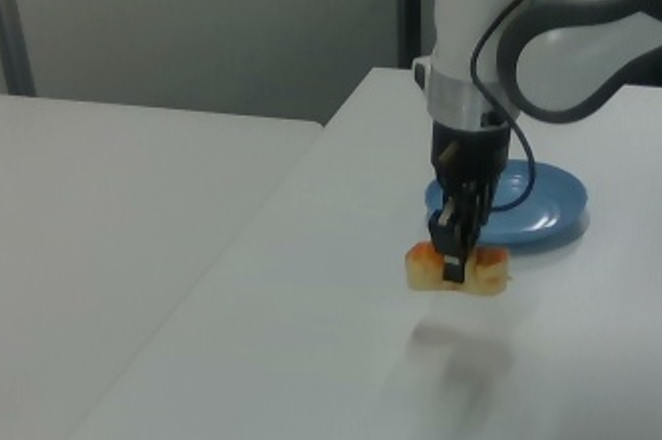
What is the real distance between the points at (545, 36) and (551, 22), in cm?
1.2
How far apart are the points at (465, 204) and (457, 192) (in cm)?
1.8
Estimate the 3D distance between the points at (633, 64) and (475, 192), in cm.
25.1
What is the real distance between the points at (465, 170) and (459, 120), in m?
0.05
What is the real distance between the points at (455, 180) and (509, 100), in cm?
9.2
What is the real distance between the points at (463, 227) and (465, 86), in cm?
15.9
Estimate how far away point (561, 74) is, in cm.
96.5
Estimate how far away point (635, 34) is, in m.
0.94
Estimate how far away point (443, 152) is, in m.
1.15
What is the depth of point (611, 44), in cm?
94.9
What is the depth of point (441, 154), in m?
1.16
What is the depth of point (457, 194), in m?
1.17
